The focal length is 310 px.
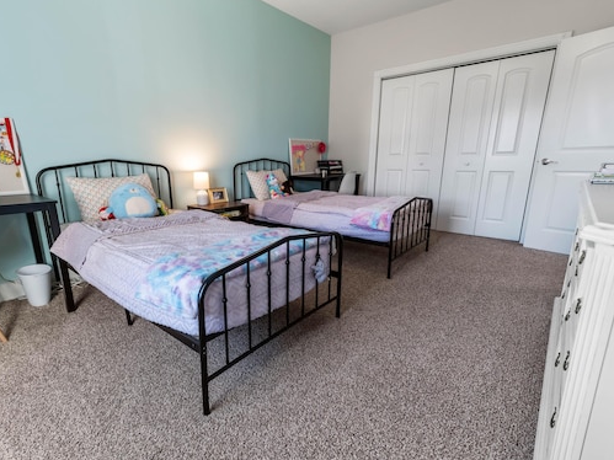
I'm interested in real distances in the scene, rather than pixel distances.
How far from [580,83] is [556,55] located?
1.23 ft

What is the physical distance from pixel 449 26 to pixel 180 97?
3197 mm

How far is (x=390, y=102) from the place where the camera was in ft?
14.6

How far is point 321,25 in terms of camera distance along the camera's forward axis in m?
4.34

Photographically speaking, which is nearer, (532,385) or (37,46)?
(532,385)

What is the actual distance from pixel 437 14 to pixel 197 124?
10.2 ft

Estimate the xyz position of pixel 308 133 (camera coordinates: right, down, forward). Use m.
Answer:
(0.00, -1.45, 4.70)

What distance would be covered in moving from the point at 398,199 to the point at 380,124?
1.85 m

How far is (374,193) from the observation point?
4826 millimetres

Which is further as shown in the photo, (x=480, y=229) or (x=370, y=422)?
(x=480, y=229)

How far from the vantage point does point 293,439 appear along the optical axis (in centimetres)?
119

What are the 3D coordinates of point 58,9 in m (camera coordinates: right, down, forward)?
(-1.83, -1.62, 2.20)

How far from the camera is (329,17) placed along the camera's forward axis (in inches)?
162

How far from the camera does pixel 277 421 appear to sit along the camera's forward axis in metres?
1.27

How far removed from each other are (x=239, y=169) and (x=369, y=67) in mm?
2398

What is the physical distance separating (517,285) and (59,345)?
3267mm

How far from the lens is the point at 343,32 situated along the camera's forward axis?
4593 mm

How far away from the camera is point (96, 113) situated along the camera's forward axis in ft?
8.16

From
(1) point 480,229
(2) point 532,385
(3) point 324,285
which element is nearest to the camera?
(2) point 532,385

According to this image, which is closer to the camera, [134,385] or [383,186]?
[134,385]

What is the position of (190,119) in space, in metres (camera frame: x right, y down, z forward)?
(-1.21, -1.13, 3.15)

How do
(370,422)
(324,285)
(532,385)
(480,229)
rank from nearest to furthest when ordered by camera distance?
(370,422), (532,385), (324,285), (480,229)

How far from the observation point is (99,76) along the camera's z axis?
8.07 feet
